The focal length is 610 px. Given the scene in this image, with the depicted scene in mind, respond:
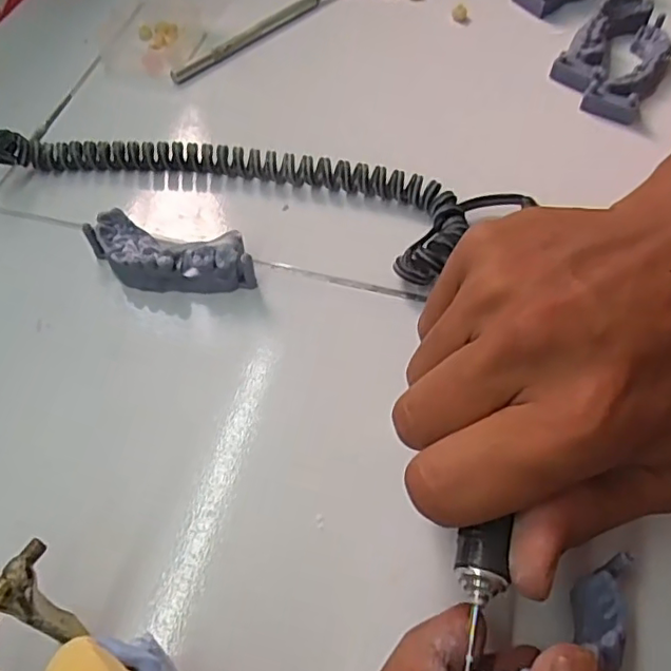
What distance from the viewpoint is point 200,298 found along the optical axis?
276mm

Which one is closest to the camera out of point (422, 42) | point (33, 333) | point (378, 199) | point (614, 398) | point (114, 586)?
point (614, 398)

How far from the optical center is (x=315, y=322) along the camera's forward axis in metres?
0.273

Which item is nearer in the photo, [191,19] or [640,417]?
[640,417]

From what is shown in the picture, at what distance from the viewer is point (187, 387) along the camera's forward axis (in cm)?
25.9

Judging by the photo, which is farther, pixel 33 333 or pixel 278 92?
pixel 278 92

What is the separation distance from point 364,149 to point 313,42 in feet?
0.433

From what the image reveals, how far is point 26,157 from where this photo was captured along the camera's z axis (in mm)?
305

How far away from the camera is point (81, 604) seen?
214mm

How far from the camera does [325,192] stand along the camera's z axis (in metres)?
0.306

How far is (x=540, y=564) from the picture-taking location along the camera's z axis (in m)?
0.176

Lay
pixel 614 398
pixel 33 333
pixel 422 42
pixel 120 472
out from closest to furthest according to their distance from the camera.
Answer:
pixel 614 398 < pixel 120 472 < pixel 33 333 < pixel 422 42

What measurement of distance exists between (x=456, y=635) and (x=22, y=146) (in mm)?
294

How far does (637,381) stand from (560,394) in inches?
0.87

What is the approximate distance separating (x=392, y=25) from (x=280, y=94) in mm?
106

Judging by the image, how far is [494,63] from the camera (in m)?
0.472

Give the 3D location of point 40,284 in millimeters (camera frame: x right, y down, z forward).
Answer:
(-138, -24, 278)

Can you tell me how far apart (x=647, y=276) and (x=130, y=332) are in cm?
20.5

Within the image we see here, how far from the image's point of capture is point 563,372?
17.7 centimetres

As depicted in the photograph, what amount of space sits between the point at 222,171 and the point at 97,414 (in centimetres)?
13.8

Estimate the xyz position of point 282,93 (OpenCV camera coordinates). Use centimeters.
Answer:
(-4.3, -19.4, 47.0)

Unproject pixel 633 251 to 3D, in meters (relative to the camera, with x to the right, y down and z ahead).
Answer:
(0.097, -0.028, 0.201)
